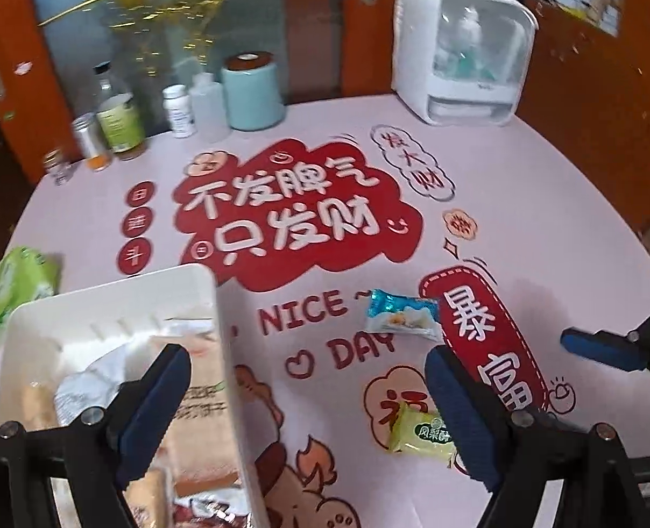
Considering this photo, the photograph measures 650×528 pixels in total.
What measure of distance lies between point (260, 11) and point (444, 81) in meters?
0.375

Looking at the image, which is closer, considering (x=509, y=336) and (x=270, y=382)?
(x=270, y=382)

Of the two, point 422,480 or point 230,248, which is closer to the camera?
point 422,480

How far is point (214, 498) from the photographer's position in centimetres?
21.2

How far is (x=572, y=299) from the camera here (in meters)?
0.354

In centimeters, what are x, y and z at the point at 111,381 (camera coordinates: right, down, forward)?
(-18.0, 10.2, 22.7)

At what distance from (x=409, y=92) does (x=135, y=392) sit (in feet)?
2.208

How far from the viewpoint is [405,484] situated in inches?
9.38

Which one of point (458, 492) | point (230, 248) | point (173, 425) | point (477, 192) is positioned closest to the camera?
point (173, 425)

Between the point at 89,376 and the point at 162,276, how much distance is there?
0.386 feet

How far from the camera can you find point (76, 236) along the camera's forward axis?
0.408m

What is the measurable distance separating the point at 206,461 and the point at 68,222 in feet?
1.518

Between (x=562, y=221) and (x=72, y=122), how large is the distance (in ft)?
3.063

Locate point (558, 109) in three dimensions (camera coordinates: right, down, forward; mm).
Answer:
(1459, -939, 1499)

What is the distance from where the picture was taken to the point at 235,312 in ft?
1.124

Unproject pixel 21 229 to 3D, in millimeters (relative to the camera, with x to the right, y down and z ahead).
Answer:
(-563, -63, 420)

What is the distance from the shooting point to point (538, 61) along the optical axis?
145.8 cm

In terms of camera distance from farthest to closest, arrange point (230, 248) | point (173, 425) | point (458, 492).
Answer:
point (230, 248), point (458, 492), point (173, 425)

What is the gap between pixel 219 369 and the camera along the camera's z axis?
228 millimetres

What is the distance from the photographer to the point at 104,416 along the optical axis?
6.6 cm

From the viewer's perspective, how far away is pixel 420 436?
0.251 metres

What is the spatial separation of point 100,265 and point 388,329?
0.377 m

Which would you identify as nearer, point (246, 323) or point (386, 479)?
point (386, 479)
